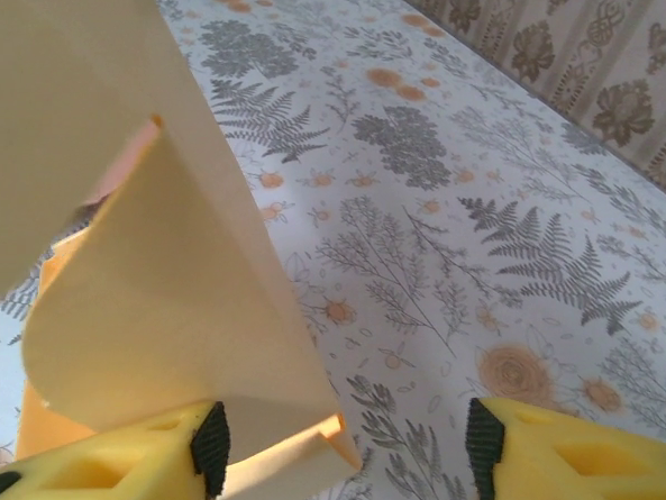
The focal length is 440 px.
Is point column 352, row 111 more distant from the camera than 80 centimeters? Answer in JSON. Answer: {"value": false}
Tell me how far into the scene point column 243, row 14 sits, measured from the camera. [centimeters] Round it. Answer in JSON. Answer: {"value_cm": 58}
For this image, determine the depth of point column 210, row 299. [centimeters] Round it. Answer in JSON. Answer: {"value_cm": 8}
Depth check: is point column 338, row 257 in front of point column 274, row 376 from the camera's point of view? Answer in JSON. Answer: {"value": false}
What is the distance between the camera and point column 482, row 215 in centimeters? Round it. Answer in JSON. Answer: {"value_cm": 37}
Straight-line distance, point column 618, row 457 to point column 243, row 14 in centimeters? Round it. Answer in JSON. Answer: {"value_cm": 64}
Depth estimate for point column 618, row 457, please. [centimeters] Round it. Answer in JSON. Answer: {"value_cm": 7}
I want to know how far point column 482, row 215 is from point column 210, row 299. [centimeters] Round it. Answer in JSON. Answer: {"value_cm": 33}
